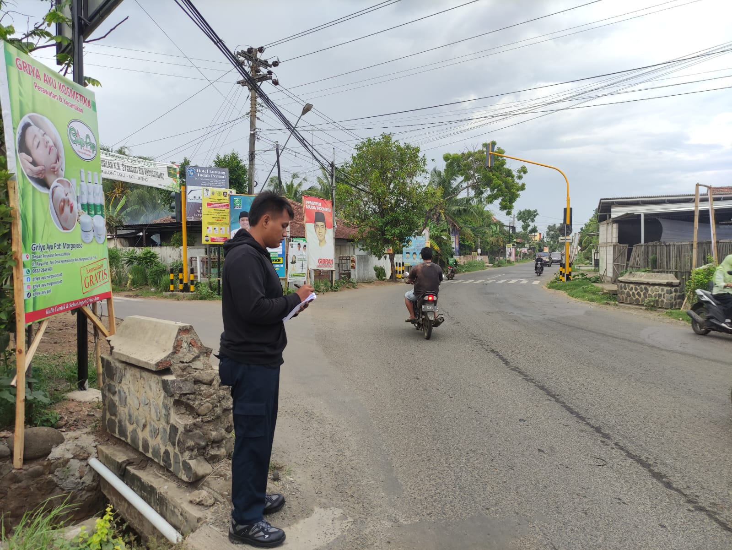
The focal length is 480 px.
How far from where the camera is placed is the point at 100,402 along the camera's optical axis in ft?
14.9

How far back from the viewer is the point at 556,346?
8258mm

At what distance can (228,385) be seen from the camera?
279 centimetres

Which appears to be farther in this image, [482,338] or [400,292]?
[400,292]

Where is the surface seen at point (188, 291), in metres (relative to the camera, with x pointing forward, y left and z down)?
(17.61, 6.55, 0.61)

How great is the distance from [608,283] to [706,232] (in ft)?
18.8

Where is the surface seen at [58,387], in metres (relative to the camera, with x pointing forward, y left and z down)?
(4.77, 3.07, 1.12)

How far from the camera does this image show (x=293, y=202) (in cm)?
2936

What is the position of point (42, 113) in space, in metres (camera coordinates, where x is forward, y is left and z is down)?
(3.57, 2.42, -1.21)

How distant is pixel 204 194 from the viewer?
16359 mm

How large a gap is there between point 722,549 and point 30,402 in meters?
4.82

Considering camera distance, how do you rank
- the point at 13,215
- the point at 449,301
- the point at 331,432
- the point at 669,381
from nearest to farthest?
1. the point at 13,215
2. the point at 331,432
3. the point at 669,381
4. the point at 449,301

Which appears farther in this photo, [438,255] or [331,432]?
[438,255]

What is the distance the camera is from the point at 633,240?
79.0ft

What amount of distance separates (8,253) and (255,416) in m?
2.21

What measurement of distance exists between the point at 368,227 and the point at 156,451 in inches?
923

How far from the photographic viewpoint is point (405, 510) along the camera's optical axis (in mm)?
3080

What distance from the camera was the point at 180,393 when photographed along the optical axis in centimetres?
329

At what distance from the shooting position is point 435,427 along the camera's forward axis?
14.9 feet

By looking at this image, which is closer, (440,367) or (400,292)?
(440,367)

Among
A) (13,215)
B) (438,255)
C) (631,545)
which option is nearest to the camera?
(631,545)

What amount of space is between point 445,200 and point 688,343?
96.5 ft

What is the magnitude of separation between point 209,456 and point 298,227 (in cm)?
2054
